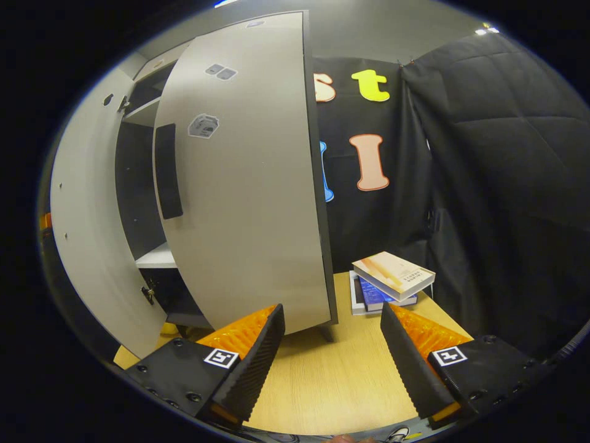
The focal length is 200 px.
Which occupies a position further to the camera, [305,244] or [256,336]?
[305,244]

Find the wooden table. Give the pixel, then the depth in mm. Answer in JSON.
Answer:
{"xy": [330, 375], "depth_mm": 335}

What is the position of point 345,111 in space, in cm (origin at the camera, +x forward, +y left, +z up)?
(80.2, -21.7, 61.3)

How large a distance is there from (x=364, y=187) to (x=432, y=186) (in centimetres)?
38.5

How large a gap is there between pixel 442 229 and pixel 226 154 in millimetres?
1028

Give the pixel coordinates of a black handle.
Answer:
(166, 163)

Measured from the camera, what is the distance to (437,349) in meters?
0.057

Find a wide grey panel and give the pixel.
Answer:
(82, 216)

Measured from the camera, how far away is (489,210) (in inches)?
18.84

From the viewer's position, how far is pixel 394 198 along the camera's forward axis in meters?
0.911

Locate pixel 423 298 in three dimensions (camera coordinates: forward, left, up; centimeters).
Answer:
(54.7, -45.2, -32.2)

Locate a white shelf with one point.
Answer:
(155, 257)

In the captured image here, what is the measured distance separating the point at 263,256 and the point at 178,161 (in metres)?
0.220

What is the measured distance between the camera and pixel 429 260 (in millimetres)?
866

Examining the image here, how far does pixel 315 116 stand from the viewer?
288 millimetres

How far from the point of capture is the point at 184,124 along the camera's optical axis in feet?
0.756

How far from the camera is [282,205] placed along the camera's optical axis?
308mm

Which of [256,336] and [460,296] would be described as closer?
[256,336]

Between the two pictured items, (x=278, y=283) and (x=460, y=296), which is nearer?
(x=278, y=283)

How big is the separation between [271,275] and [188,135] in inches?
11.56

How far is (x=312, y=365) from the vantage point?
37.9 centimetres
